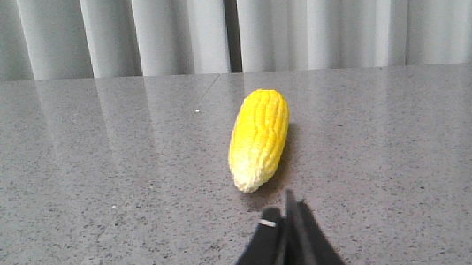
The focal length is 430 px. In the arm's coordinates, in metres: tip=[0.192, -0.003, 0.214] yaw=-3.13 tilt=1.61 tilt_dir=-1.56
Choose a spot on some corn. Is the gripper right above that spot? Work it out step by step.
Corn: pixel (259, 138)
Spot straight below the gripper: below the image
Gap right in the image ≈ -0.026 m
Gap up in the image ≈ 0.233 m
Image right, in the arm's axes = (cos(yaw), sin(yaw)) = (cos(-3.13), sin(-3.13)) = (-1.000, -0.012)
Image up, in the arm's axes = (-sin(yaw), cos(yaw)) = (0.012, -1.000)
Move = gap right · image right + gap up · image up = -0.026 · (-1.000, -0.012) + 0.233 · (0.012, -1.000) = (0.029, -0.233) m
Target = tip + move = (0.192, -0.003) + (0.029, -0.233) = (0.221, -0.236) m
Distance to move = √(0.029² + (-0.233)²) = 0.235 m
Lined up (within 0.02 m)? 0.235 ≥ 0.02, so no
